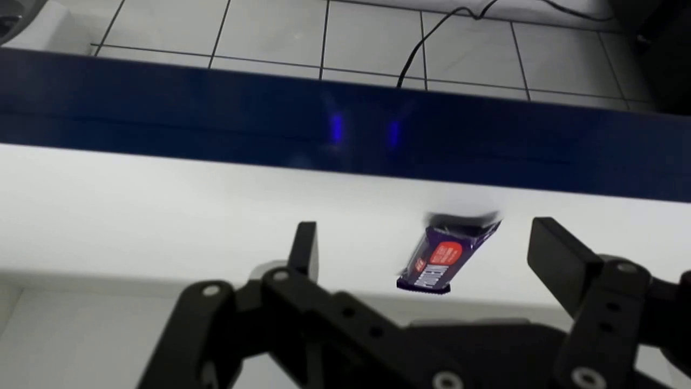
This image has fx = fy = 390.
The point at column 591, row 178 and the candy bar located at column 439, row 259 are 116 mm apart.
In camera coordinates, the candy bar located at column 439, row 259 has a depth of 302 mm.
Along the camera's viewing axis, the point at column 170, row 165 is 229 mm out.
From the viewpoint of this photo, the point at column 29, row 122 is 223 mm away.
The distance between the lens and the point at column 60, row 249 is 357 mm.
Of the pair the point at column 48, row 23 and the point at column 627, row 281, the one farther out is the point at column 48, row 23.
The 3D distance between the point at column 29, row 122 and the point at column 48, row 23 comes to 527 mm.
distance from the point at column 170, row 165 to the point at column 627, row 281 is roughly 220 mm
